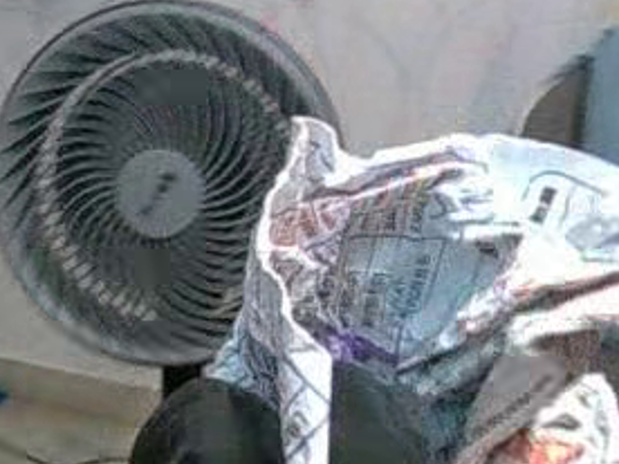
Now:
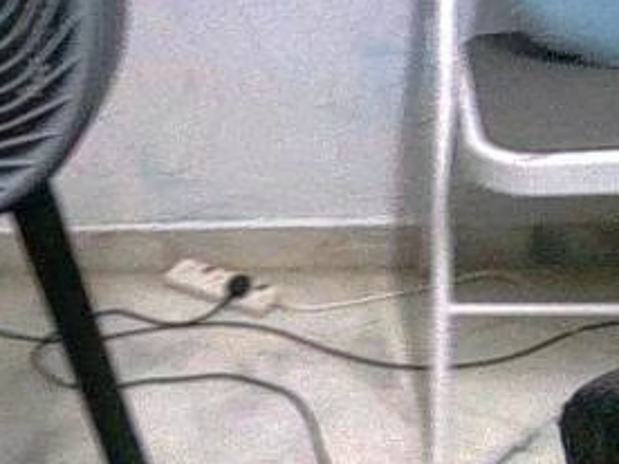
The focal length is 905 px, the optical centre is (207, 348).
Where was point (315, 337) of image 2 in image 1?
out of view
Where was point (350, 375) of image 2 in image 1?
out of view
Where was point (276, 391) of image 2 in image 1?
out of view
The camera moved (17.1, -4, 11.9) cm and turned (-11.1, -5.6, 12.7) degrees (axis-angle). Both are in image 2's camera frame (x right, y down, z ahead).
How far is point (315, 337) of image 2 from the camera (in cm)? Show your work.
Same point in image 1: out of view, so can't triangulate
Depth ~ 120.8 cm
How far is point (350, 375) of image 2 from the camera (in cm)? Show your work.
Same point in image 1: out of view, so can't triangulate
Depth ~ 114.3 cm
